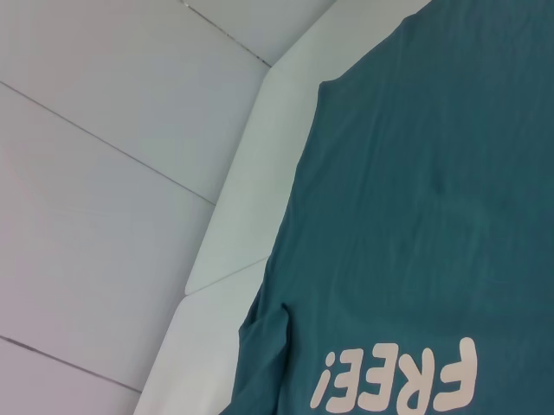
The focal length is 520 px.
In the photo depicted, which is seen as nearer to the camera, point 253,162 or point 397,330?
point 397,330

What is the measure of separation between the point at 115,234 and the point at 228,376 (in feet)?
1.398

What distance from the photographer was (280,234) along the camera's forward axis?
691 mm

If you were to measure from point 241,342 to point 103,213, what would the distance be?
1.513 ft

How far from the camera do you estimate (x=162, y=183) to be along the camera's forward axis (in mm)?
1021

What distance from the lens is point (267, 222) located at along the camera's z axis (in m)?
0.773

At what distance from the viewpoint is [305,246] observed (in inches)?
24.62

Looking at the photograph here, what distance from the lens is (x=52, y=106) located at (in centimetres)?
94.5

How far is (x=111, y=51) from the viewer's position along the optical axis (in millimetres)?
1029

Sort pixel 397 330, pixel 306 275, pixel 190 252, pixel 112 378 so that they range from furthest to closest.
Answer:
1. pixel 190 252
2. pixel 112 378
3. pixel 306 275
4. pixel 397 330

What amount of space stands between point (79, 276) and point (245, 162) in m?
0.367

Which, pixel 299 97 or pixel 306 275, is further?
pixel 299 97

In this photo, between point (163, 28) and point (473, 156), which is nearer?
point (473, 156)

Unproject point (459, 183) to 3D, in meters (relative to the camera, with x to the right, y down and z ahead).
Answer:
(0.149, -0.022, 0.444)

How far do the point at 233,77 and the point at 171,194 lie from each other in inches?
12.68

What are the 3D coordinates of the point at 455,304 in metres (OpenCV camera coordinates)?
(0.125, 0.068, 0.379)

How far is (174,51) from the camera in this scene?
43.42 inches

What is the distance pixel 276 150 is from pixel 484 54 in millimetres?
450

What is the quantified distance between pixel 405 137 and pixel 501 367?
0.291m

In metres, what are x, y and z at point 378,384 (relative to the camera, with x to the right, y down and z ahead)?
(0.074, 0.133, 0.404)

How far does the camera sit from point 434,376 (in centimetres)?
36.2

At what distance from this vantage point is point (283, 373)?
525 millimetres

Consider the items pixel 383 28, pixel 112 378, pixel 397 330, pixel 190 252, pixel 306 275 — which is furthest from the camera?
pixel 190 252
